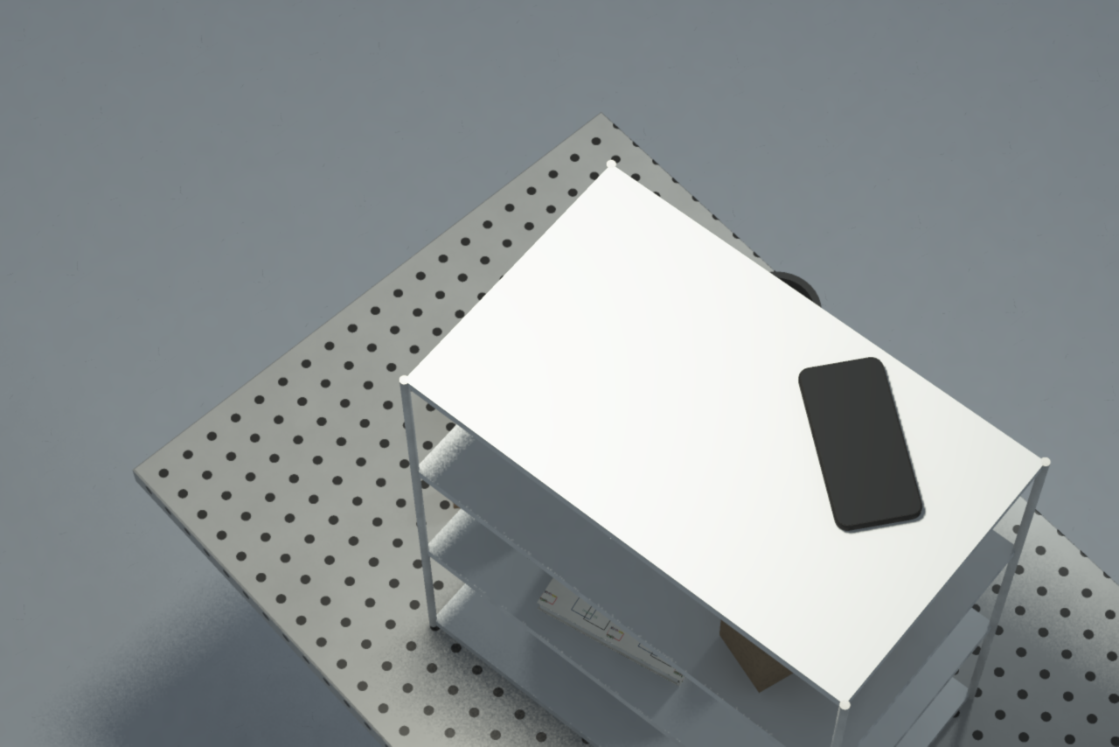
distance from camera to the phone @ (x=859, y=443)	2.3 metres.
